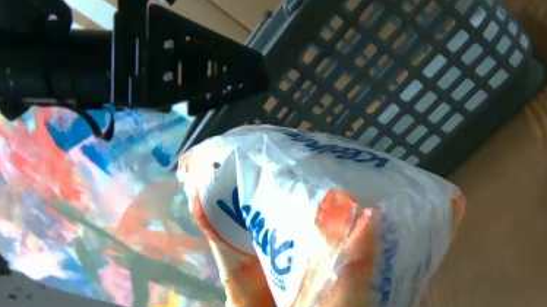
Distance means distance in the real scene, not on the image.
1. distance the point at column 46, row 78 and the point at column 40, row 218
41.6 inches
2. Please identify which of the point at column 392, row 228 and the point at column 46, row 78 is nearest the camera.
the point at column 392, row 228
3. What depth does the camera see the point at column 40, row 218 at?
51.3 inches
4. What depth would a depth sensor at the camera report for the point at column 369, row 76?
19.7 inches
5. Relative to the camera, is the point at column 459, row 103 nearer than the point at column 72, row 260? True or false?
true
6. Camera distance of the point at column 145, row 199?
48.1 inches
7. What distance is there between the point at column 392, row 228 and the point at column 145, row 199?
47.6 inches
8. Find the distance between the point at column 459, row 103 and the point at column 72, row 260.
47.3 inches
